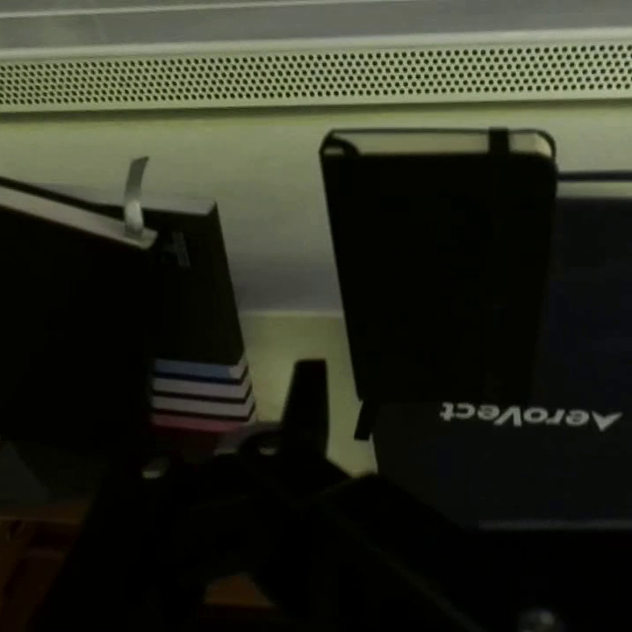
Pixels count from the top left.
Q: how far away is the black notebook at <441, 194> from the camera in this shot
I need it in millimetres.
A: 186 mm
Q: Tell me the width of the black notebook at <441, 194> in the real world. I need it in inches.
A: 2.6 in
